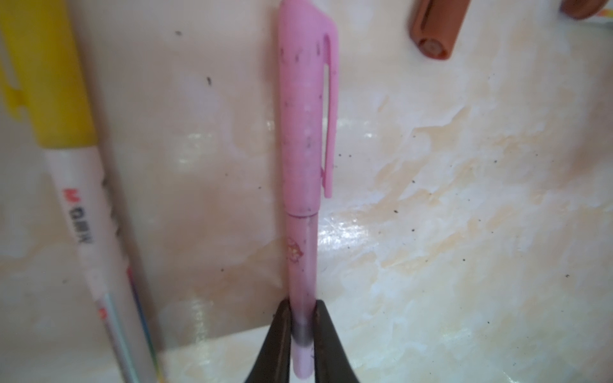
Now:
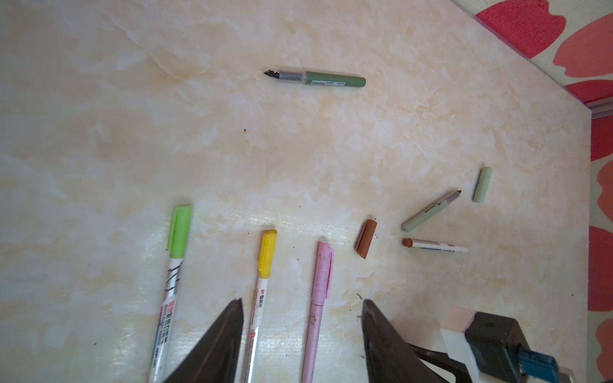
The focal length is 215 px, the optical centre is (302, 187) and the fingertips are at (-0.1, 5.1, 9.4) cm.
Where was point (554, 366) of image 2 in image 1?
out of view
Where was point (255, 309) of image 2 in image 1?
[77, 249]
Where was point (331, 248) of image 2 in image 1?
[323, 15]
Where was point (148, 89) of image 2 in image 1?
out of view
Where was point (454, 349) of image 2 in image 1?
out of view
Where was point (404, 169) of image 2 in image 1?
out of view
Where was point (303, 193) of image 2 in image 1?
out of view
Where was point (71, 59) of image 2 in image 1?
out of view
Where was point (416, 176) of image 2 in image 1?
out of view
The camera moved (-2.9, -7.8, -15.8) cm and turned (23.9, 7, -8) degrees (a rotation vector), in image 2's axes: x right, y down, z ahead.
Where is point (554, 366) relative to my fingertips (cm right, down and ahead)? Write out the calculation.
Same point in image 1: out of view, so can't triangulate
Depth by eye ≈ 13.5 cm
Right of the camera ≈ 15.9 cm
Down from the camera ≈ 10.6 cm
From the fingertips = (right, down, depth) − fingertips = (15.9, 10.6, 13.5) − (-0.1, 5.1, 9.4) = (16.0, 5.5, 4.1) cm
Would closing now pinch that exact spot? no
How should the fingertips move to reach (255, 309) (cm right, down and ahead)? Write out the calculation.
Same point in image 1: (77, 249)
Lens distortion: small
Without the rotation = (77, 249) rotated by (-23.9, -7, 8) degrees = (-71, 338)
Parallax in x = -71 − 255 = -326 px
Pixels from centre = -71 − 302 = -373 px
Depth = (focal length × move right − pixels from centre × move ahead) / parallax = (215 × (-2.9) − (-373) × (-15.8)) / (-326) = (-623.5 − 5893.4) / (-326) = -6516.9 / (-326) = 20.0 cm
Right of the camera ≈ -4.3 cm
Down from the camera ≈ 10.7 cm
From the fingertips = (right, down, depth) − fingertips = (-4.3, 10.7, 20.0) − (-0.1, 5.1, 9.4) = (-4.2, 5.6, 10.6) cm
Would closing now pinch that exact spot? no
